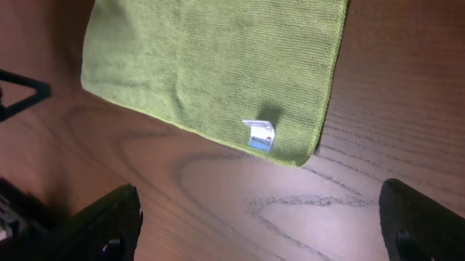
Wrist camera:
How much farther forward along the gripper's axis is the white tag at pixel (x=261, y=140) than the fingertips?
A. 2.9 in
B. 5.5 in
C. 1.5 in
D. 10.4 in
B
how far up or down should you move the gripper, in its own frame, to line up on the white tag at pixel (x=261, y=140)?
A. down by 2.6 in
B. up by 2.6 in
A
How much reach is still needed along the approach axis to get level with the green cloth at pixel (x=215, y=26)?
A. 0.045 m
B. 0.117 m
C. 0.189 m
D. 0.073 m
C
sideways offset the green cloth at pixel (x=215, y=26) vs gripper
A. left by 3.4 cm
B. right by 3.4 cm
A
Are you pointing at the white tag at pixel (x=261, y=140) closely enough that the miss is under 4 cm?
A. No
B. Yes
A
